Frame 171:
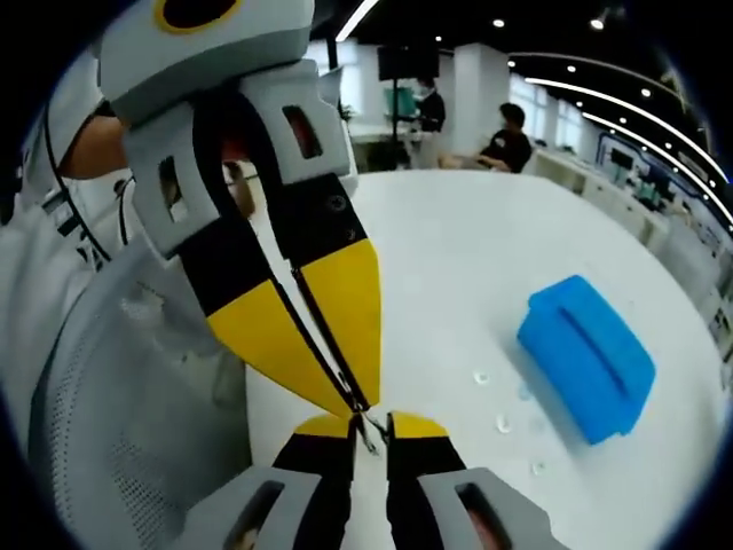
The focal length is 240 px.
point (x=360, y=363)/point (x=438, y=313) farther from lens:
Point (x=438, y=313)
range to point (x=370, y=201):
50.7cm
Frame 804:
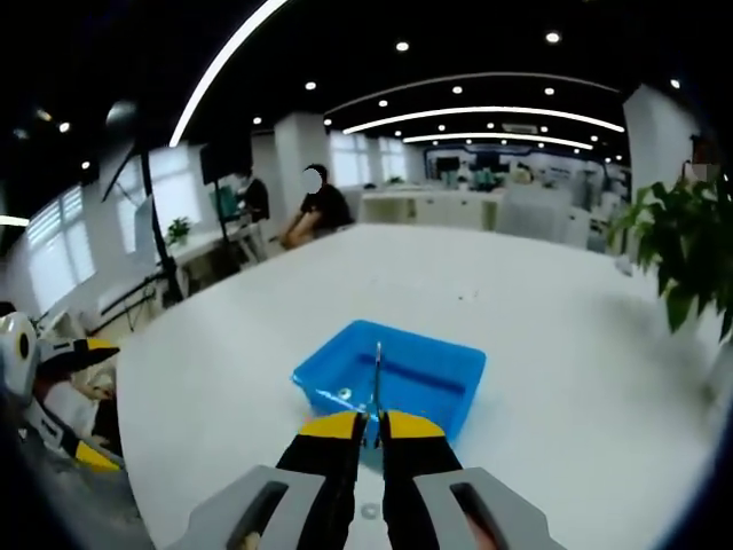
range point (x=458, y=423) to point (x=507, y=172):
522.9cm
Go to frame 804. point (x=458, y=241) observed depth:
78.5cm
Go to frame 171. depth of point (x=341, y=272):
6.9cm
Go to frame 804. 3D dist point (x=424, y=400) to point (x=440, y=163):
541.4cm
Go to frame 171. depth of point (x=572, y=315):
23.4cm
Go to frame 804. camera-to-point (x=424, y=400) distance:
25.1cm
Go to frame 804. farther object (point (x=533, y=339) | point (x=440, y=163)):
Point (x=440, y=163)
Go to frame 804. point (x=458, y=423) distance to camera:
16.4cm
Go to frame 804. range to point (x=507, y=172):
388.5cm
